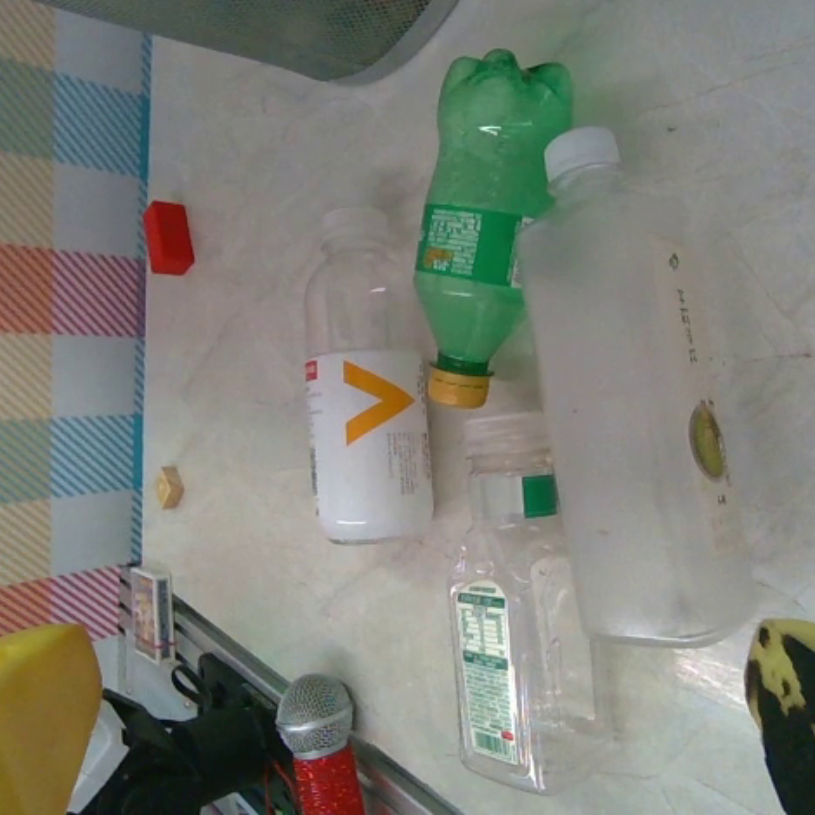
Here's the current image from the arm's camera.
**Question:** Left or right: where is the green bottle relative to the jaws?
**Answer:** right

**Question:** Are my finger tips less than 49 cm off from the white-and-orange label? Reply YES or NO.
**Answer:** YES

**Question:** Would the jaws have to travel up or down in the wrist-cam image to be aimed directly at the green bottle?
**Answer:** up

**Question:** Would the gripper still be short of the green bottle after advancing 50 cm in the direction it points? Reply YES or NO.
**Answer:** NO

